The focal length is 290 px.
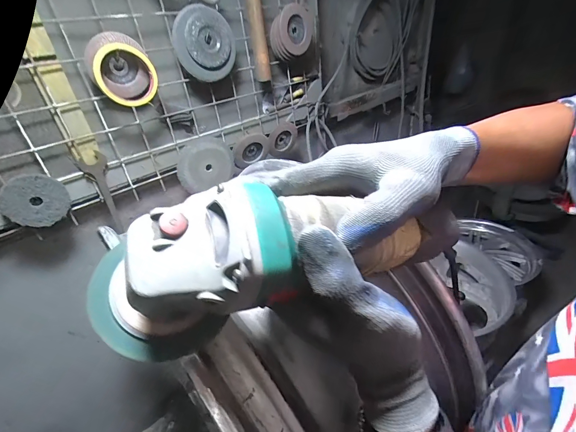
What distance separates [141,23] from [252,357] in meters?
0.593

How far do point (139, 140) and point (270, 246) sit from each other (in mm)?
506

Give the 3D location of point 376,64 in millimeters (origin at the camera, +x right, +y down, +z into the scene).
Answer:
(301, -517, 1007)

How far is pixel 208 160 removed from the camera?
642 millimetres

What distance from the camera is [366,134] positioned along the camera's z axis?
3.763 ft

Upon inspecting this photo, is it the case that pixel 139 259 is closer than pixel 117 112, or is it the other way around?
pixel 139 259

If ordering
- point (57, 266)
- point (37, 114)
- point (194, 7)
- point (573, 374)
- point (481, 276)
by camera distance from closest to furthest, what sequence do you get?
point (573, 374) → point (37, 114) → point (194, 7) → point (57, 266) → point (481, 276)

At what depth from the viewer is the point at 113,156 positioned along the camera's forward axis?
54.3 cm

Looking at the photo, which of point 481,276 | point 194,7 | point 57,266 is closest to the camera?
point 194,7

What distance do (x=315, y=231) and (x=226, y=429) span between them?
14.2 cm

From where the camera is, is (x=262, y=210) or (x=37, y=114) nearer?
(x=262, y=210)

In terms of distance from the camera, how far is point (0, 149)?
44.7 cm

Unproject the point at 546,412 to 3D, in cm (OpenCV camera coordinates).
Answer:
(20.1, 15.3, 22.8)

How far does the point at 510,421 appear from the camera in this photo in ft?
0.863

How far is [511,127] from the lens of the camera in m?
0.295

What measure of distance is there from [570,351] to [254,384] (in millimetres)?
238

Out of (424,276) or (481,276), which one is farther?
(481,276)

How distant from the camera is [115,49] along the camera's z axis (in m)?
0.462

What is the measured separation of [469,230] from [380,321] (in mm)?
1493

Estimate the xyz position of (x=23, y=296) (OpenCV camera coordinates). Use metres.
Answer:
(-0.495, 0.151, 0.554)

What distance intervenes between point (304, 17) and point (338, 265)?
2.216 ft

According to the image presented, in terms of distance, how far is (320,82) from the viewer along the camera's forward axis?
30.87 inches

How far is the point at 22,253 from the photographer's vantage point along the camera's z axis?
0.530m
